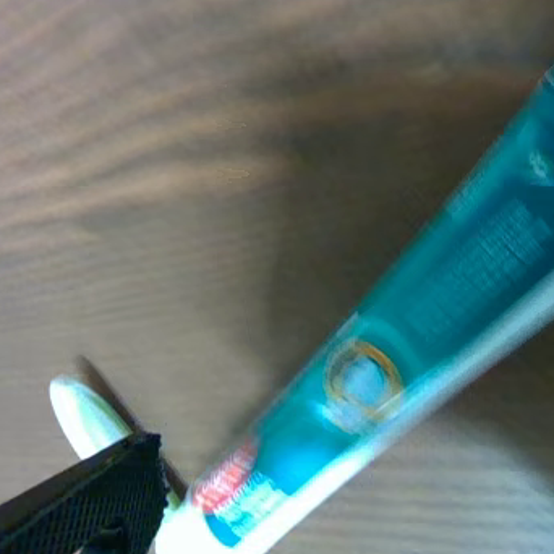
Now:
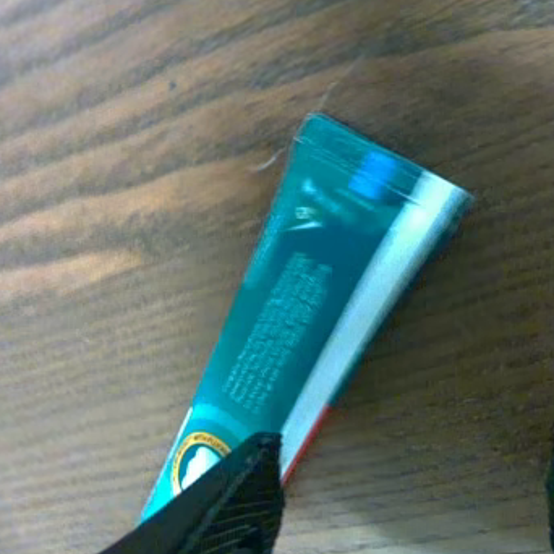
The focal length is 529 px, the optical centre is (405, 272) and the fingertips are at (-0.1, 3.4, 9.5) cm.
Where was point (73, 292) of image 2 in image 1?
[231, 193]
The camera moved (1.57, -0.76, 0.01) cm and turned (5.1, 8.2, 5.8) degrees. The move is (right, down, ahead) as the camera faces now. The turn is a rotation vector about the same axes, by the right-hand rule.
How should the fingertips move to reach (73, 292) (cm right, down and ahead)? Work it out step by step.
In image 1: (231, 193)
Lens distortion: small
With the camera's turn undone = (231, 193) rotated by (-5.1, -8.2, -5.8) degrees = (139, 260)
Parallax in x = 139 − 73 = 66 px
Pixels from centre = 139 − 405 = -266 px
Depth = (focal length × move right − pixels from centre × move ahead) / parallax = (529 × 1.57 − (-266) × 0.01) / 66 = (830.53 − (-2.66)) / 66 = 833.19 / 66 = 12.6 cm
Right of the camera = (x − centre x) × depth / focal length = (73 − 405) × 12.6 / 529 = -7.9 cm
Down from the camera = (y − centre y) × depth / focal length = (292 − 272) × 12.6 / 529 = 0.5 cm
From the fingertips = (right, down, depth) − fingertips = (-7.9, 0.5, 12.6) − (-0.1, 3.4, 9.5) = (-7.8, -2.9, 3.1) cm
Between the fingers? no
